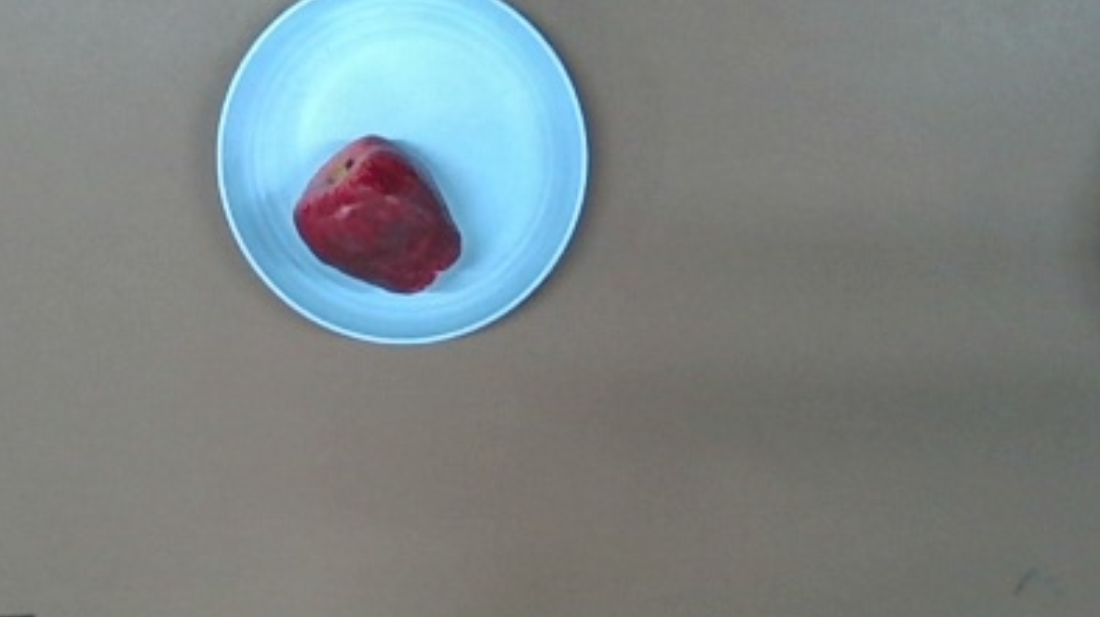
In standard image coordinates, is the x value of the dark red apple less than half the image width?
yes
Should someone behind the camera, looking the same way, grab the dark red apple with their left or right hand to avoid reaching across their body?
left
